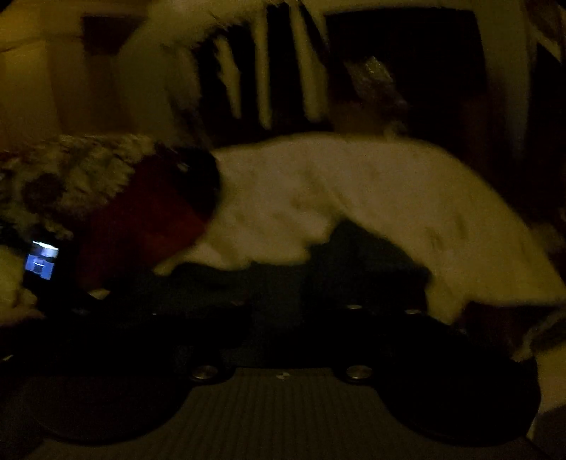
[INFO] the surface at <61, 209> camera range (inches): 14.3
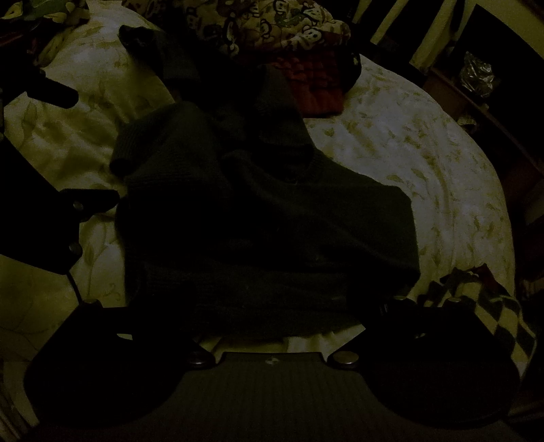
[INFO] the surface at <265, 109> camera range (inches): 9.6
